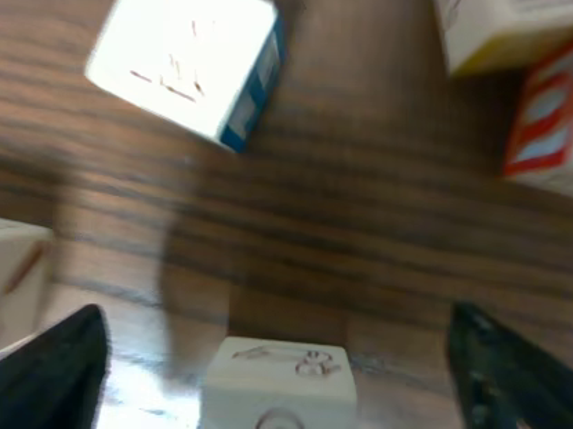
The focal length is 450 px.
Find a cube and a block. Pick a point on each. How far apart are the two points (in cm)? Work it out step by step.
Cube: pixel (278, 386), depth ≈ 8.6 cm
Block: pixel (188, 54), depth ≈ 8.8 cm
Gap in the image plane ≈ 6.7 cm
Depth gap = 8.8 - 8.6 = 0.2 cm
Straight-line distance = sqrt(gap in the image plane^2 + depth gap^2) = sqrt(6.7^2 + 0.2^2) = 6.7 cm
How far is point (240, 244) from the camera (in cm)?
11.7
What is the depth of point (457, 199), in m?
0.11
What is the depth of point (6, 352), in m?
0.12
